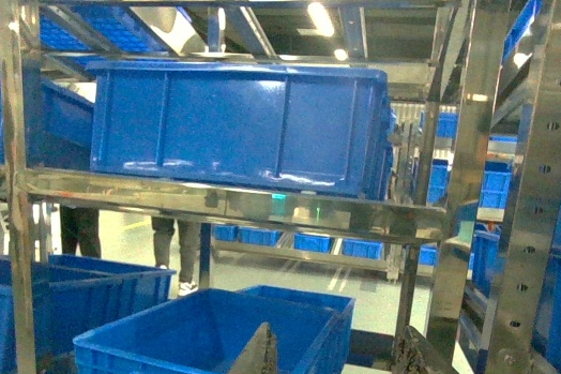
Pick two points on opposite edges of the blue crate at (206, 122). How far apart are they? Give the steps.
Physical size ≈ 46.6 cm
Edges: (97, 114), (380, 135)
Size in the image = √((380 - 97)² + (135 - 114)²) = 284 px
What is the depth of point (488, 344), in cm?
58.3
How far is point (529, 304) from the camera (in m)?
0.56
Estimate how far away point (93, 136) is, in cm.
72.3
